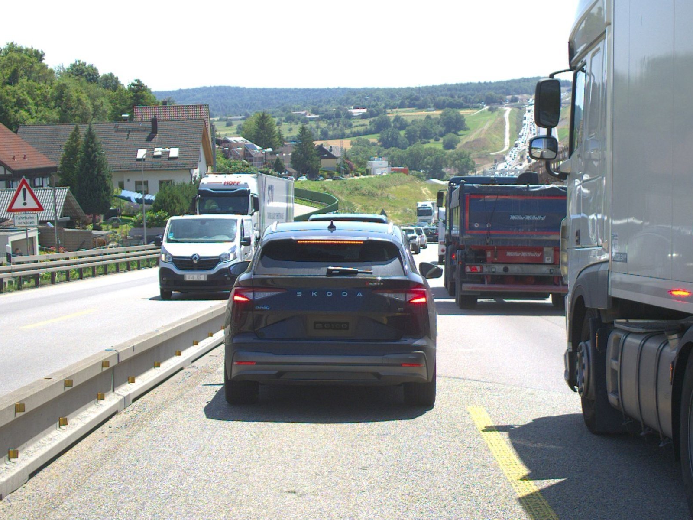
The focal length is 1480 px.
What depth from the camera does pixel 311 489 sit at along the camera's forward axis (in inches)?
351

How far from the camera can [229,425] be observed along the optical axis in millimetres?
11610

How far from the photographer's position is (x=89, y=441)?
34.8ft

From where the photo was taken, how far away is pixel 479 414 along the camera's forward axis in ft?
41.2

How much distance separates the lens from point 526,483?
9.08 m

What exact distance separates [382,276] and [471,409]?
1753 mm

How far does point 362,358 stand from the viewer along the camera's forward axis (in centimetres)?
1172

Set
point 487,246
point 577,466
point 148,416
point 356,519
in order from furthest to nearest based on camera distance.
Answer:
1. point 487,246
2. point 148,416
3. point 577,466
4. point 356,519

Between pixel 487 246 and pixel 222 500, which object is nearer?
pixel 222 500

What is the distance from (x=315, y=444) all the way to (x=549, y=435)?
186 cm

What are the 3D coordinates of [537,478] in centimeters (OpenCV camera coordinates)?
(120, 136, 932)

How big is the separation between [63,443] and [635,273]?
12.8 feet

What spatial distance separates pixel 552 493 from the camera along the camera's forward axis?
8752 mm

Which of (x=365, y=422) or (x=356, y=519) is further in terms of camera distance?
(x=365, y=422)

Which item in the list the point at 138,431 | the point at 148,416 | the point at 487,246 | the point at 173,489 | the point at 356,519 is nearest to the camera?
the point at 356,519

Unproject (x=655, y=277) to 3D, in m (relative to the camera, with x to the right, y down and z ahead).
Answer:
(1.78, 0.10, 8.56)

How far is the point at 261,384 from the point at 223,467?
2.30m

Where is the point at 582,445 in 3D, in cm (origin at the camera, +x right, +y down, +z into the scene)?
(171, 133, 1074)

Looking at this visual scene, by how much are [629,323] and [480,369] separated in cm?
642

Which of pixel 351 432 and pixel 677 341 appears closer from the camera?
pixel 677 341

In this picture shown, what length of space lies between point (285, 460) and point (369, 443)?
99 centimetres

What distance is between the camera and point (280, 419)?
12.1 metres

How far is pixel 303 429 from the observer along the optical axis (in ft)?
37.4
